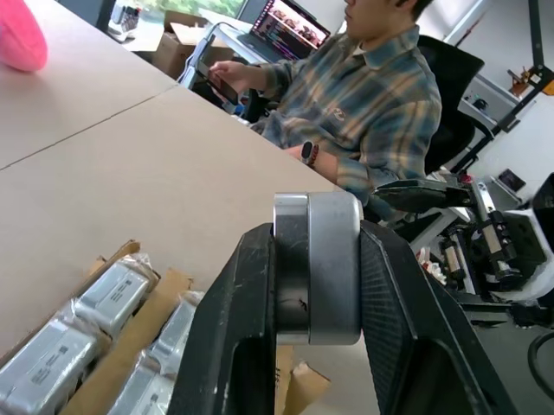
Tell me the distance from the camera to pixel (145, 395). No need to be exact. 165mm
Is pixel (473, 229) nearer to the point the photo was taken from than pixel (330, 52)? Answer yes or no. yes
What's the camera's distance to pixel (362, 306)? No need to be exact. 85mm
What is the Euclidean distance between pixel (330, 52) and pixel (21, 235)? No need to be exact. 901mm
Is the gap between the camera and pixel (183, 191) smaller than 200mm? Answer yes or no. no
Could you estimate how far pixel (21, 235) is from the camera? No need to be exact. 238mm
Looking at this photo, what's the depth of pixel (350, 341)? No need to be exact. 87mm
